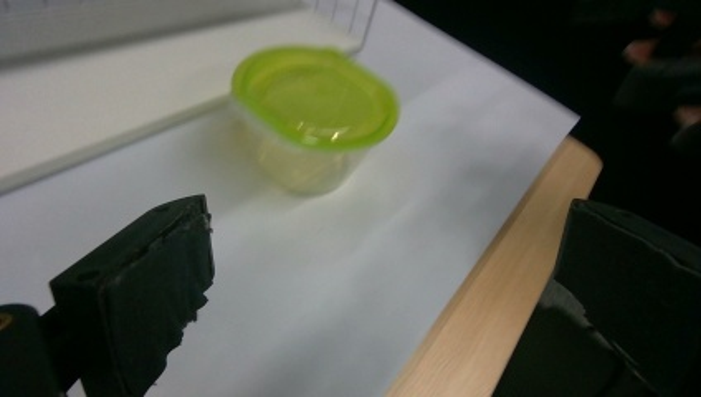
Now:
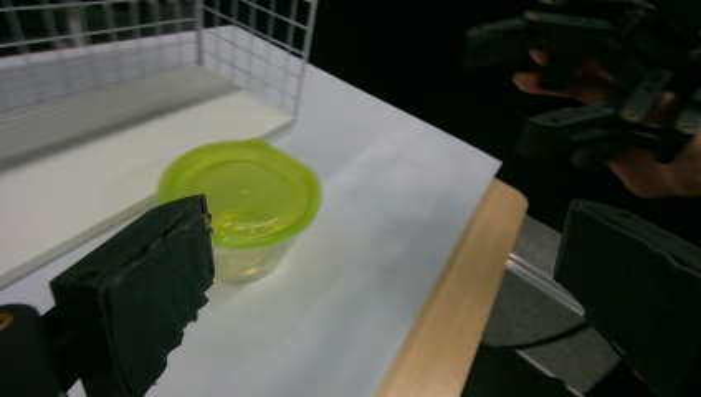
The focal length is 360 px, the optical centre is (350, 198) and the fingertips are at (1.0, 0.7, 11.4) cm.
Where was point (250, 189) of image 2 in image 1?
[324, 96]
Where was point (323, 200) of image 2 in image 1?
[399, 120]
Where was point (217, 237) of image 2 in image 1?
[289, 136]
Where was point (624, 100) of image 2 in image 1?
out of view
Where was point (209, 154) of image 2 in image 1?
[283, 58]
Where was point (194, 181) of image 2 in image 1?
[267, 84]
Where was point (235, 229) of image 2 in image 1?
[307, 132]
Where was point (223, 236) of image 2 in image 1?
[295, 136]
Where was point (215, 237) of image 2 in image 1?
[287, 136]
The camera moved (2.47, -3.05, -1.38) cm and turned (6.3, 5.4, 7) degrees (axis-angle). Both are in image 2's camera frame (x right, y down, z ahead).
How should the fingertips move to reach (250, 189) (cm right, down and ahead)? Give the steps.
Match in image 1: (324, 96)
Lens distortion: small
Without the rotation = (324, 96) rotated by (-6.3, -5.4, -7) degrees = (281, 142)
Shift in y = 142 - 189 = -47 px
Pixels from centre = 142 - 198 = -56 px
Depth = (focal length * move down - pixels from centre * move ahead) / shift = (360 * (-3.05) - (-56) * (-1.38)) / (-47) = (-1098 - 77.28) / (-47) = -1175.28 / (-47) = 25.0 cm
Right of the camera = (x - centre x) * depth / focal length = (250 - 350) * 25.0 / 360 = -6.9 cm
Down from the camera = (y - centre y) * depth / focal length = (189 - 198) * 25.0 / 360 = -0.6 cm
From the fingertips = (right, down, depth) - fingertips = (-6.9, -0.6, 25.0) - (1.0, 0.7, 11.4) = (-7.9, -1.3, 13.6) cm
If I closed now, would that point be between the fingertips? no
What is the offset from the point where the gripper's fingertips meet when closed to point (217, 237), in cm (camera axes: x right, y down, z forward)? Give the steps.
Match in image 1: (289, 136)
Lens distortion: small
Without the rotation = (289, 136) rotated by (-6.3, -5.4, -7) degrees = (250, 185)
Shift in y = 185 - 237 = -52 px
Pixels from centre = 185 - 198 = -13 px
Depth = (focal length * move down - pixels from centre * move ahead) / shift = (360 * (-3.05) - (-13) * (-1.38)) / (-52) = (-1098 - 17.94) / (-52) = -1115.94 / (-52) = 21.5 cm
Right of the camera = (x - centre x) * depth / focal length = (217 - 350) * 21.5 / 360 = -7.9 cm
Down from the camera = (y - centre y) * depth / focal length = (237 - 198) * 21.5 / 360 = 2.3 cm
From the fingertips = (right, down, depth) - fingertips = (-7.9, 2.3, 21.5) - (1.0, 0.7, 11.4) = (-8.9, 1.6, 10.1) cm
If I closed now, would that point be between the fingertips? no
